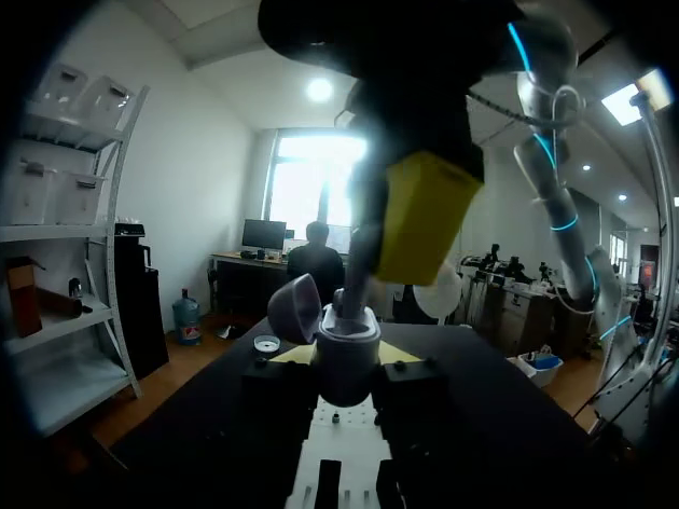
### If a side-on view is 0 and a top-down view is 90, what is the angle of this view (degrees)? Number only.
3

